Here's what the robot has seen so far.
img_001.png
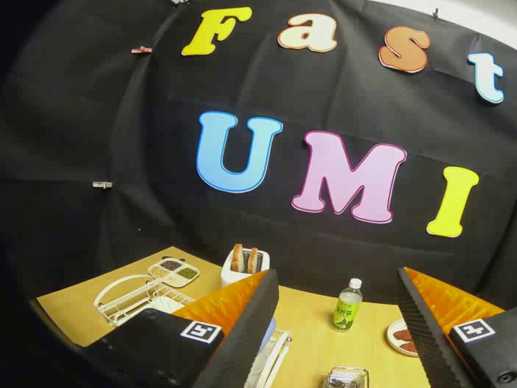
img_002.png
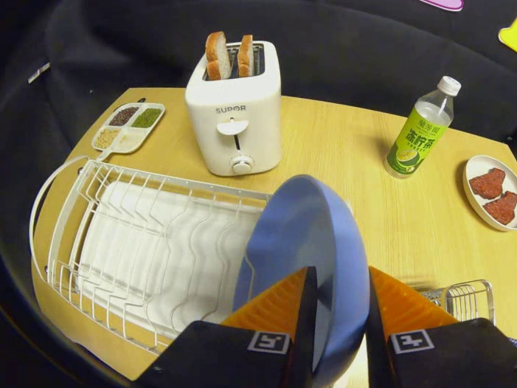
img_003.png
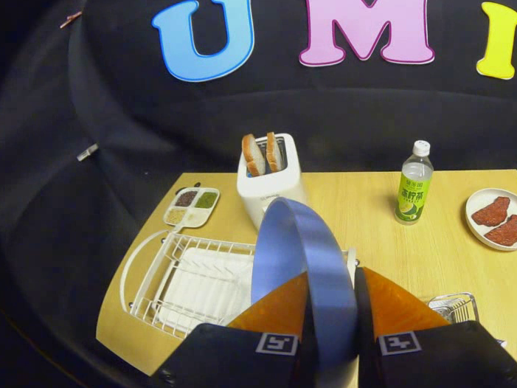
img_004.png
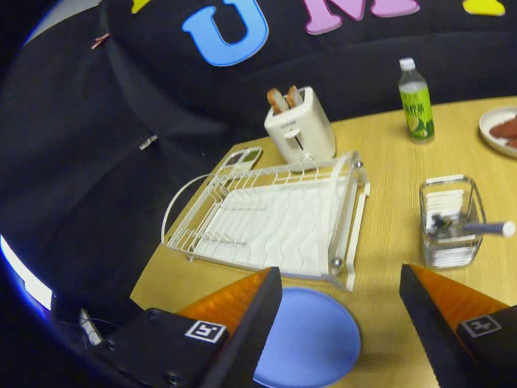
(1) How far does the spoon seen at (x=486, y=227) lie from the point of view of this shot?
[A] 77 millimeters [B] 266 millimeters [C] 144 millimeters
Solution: C
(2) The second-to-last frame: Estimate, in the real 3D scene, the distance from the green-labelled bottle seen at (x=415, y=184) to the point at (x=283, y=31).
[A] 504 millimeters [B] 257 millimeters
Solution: A
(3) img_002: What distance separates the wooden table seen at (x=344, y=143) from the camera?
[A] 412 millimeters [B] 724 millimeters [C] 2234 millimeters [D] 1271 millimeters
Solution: A
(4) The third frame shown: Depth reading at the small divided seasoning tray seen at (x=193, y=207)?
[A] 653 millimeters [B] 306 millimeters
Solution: A
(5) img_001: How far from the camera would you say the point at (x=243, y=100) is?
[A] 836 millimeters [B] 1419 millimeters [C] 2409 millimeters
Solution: A
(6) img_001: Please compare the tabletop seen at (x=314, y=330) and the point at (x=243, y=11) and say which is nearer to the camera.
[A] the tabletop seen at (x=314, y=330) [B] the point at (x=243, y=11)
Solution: A
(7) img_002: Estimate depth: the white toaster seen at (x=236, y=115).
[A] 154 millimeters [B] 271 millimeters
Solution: B
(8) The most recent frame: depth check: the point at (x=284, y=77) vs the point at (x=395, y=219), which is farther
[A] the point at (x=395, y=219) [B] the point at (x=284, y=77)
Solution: B
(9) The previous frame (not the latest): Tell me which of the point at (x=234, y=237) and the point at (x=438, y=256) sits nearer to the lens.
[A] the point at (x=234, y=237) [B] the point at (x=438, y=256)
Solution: B
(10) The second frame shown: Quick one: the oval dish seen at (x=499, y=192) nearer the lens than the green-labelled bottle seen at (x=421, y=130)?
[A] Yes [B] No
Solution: B
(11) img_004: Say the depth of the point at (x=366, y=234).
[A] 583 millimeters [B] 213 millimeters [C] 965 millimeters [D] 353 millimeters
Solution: D
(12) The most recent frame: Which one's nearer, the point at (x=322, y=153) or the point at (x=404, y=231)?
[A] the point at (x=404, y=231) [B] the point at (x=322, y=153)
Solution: A
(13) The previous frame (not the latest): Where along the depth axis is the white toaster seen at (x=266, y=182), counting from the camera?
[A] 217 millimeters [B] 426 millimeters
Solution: B
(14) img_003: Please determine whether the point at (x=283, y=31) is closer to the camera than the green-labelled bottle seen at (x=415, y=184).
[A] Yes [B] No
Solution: B
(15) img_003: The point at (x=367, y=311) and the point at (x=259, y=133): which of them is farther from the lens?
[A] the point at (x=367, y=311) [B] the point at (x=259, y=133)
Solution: B
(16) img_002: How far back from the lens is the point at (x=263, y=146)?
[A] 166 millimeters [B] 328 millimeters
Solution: B
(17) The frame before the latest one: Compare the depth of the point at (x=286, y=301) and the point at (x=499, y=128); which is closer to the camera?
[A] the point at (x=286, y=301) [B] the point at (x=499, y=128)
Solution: A
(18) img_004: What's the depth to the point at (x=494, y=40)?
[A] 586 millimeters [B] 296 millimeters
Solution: B
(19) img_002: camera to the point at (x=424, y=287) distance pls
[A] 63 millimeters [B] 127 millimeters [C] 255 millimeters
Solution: C
